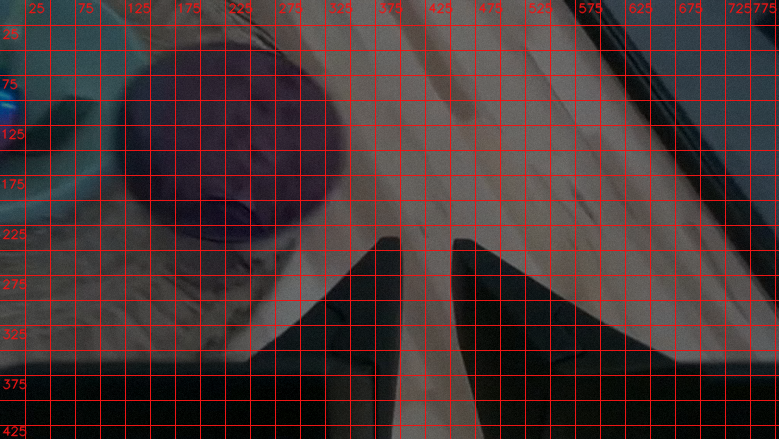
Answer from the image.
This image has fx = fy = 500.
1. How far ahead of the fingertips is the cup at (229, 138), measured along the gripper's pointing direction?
3.9 in.
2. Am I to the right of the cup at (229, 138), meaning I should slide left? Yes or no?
Yes.
